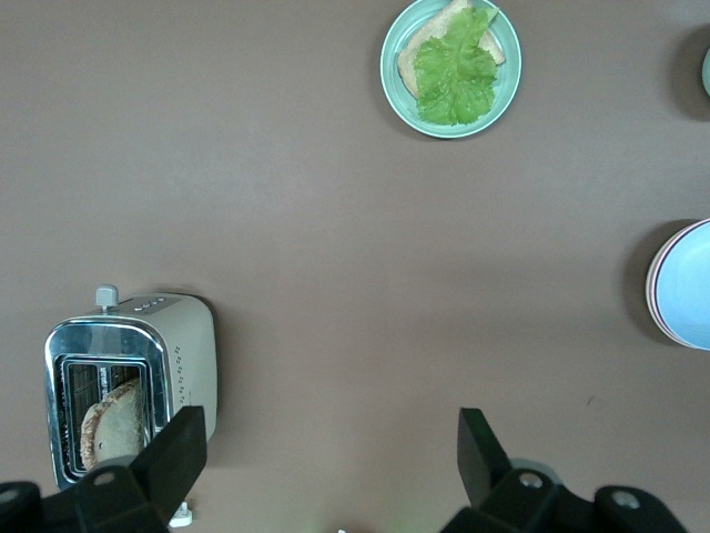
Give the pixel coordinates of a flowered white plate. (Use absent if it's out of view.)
absent
How far from the camera would you say point <39, 319> is?
approx. 0.693 m
What's the distance from my viewpoint to the blue plate located at <690, 287>? (Use absent if it's out of view.)
approx. 0.647 m
